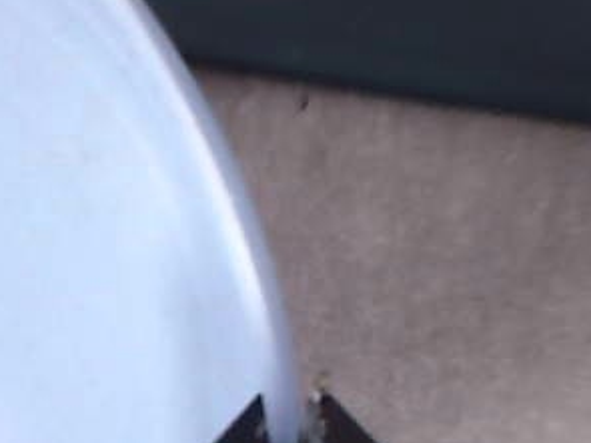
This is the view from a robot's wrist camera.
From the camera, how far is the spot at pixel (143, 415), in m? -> Somewhere near 0.157 m.
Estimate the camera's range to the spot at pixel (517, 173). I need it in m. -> The depth is 0.311 m.
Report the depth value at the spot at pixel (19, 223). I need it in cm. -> Close to 16.1 cm.
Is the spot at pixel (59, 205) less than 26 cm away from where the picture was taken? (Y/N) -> Y.
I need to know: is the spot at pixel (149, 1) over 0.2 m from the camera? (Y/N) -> Y.
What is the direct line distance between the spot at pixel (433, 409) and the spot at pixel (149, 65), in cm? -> Approximately 21.6 cm.
